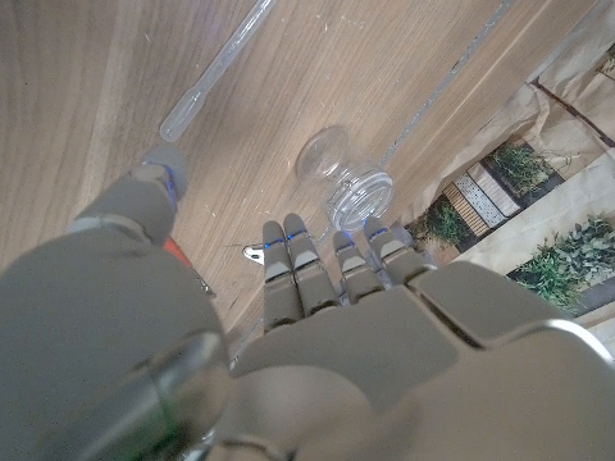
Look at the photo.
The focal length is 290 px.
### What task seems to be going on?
The robot hand seems to be reaching for items on the wooden surface, perhaps to pick one up.

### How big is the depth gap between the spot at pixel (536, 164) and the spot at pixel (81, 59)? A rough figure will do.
35 cm

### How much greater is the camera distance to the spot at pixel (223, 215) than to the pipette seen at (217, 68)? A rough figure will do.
12 cm

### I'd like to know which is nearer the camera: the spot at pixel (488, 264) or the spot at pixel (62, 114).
the spot at pixel (62, 114)

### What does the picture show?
A grey robotic hand reaches over a wooden surface with a clear jar and a plastic pipette, beside a covering printed with plants.

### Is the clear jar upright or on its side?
On its side

